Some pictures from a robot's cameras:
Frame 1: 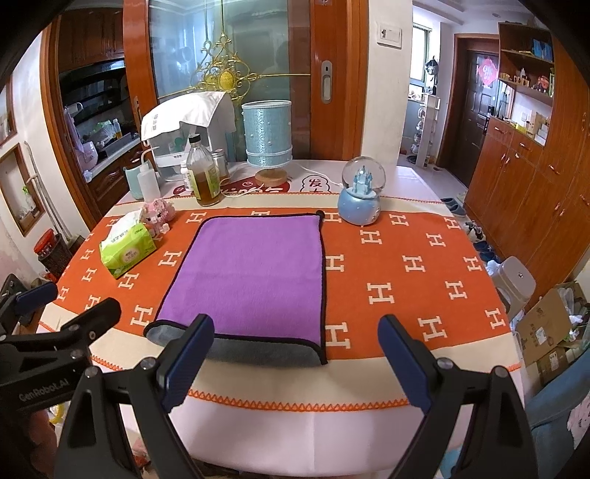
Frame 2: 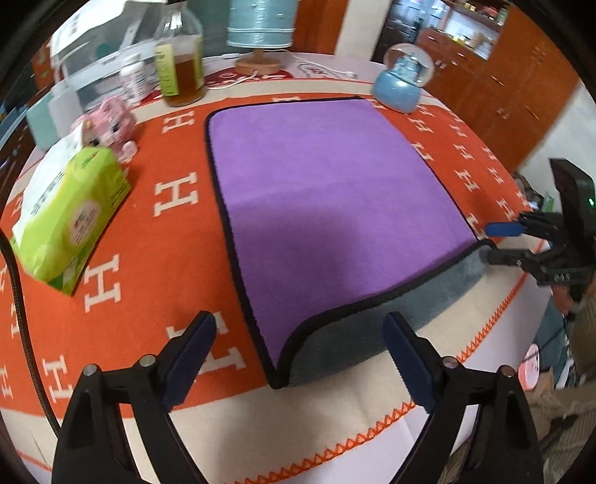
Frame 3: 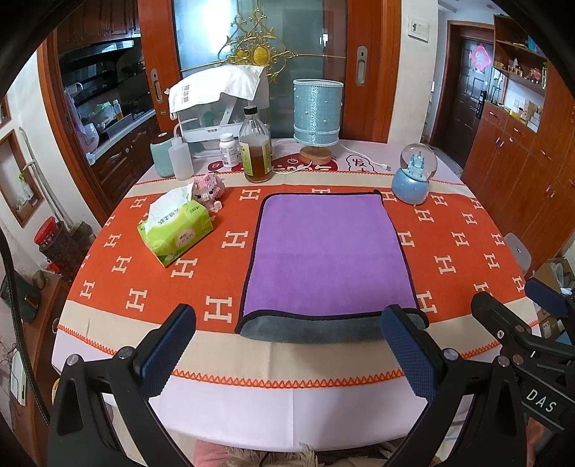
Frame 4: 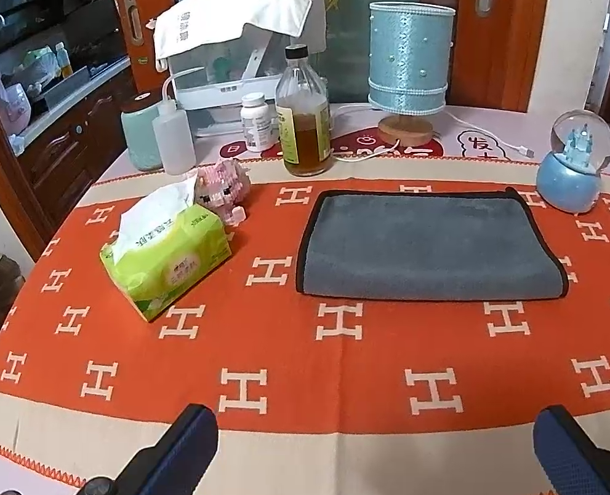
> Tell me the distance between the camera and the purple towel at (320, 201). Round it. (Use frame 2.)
about 21cm
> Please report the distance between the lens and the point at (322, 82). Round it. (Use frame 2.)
about 38cm
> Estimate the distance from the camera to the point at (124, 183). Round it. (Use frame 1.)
about 137cm
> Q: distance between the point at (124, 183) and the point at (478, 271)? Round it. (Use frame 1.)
about 214cm
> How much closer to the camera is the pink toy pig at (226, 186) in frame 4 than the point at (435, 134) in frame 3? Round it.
196cm
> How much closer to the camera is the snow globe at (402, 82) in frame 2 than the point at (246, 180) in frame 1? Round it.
37cm
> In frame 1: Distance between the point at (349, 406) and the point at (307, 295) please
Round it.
about 19cm
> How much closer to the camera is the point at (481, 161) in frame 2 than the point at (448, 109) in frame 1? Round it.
170cm
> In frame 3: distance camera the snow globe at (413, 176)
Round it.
about 45cm
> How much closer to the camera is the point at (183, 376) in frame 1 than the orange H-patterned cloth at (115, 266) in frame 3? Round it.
31cm
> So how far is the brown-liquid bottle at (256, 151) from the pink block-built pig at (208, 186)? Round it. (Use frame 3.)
about 14cm
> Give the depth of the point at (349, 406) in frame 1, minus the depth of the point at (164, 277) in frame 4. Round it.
-15cm
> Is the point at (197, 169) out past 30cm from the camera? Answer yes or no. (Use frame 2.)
no
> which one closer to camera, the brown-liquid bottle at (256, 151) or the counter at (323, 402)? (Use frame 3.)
the counter
